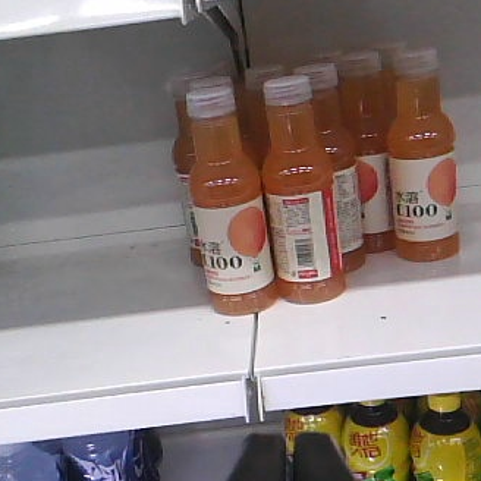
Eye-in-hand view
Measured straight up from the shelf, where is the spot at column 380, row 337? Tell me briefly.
Measured up from the shelf, the spot at column 380, row 337 is at 0.0 cm.

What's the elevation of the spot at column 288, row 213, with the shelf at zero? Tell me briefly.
Measured up from the shelf, the spot at column 288, row 213 is at 8.9 cm.

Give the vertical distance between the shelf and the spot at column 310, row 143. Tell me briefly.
The spot at column 310, row 143 is 14.3 cm above the shelf.

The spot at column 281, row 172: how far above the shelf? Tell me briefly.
Measured up from the shelf, the spot at column 281, row 172 is at 12.3 cm.

